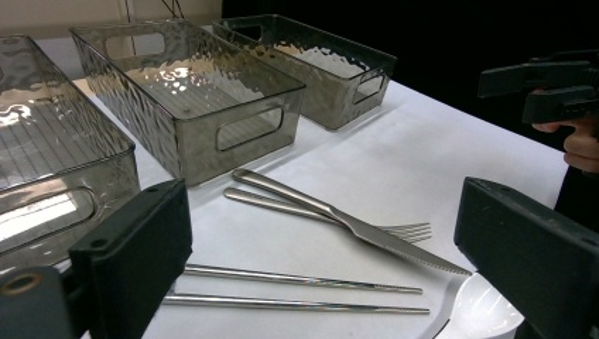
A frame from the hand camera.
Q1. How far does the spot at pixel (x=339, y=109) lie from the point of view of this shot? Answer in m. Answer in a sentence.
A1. Measured from the camera, the spot at pixel (x=339, y=109) is 0.397 metres away.

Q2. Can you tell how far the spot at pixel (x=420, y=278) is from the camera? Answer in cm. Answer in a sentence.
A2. The z-distance from the camera to the spot at pixel (x=420, y=278) is 25.6 centimetres.

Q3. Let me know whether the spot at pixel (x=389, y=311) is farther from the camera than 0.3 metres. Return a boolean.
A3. False

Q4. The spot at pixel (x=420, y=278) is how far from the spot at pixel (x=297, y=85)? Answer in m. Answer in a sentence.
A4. As the crow flies, the spot at pixel (x=297, y=85) to the spot at pixel (x=420, y=278) is 0.229 metres.

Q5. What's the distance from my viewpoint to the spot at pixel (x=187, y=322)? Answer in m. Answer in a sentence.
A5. In this image, the depth of the spot at pixel (x=187, y=322) is roughly 0.201 metres.

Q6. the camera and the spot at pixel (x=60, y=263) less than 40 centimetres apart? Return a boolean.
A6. True

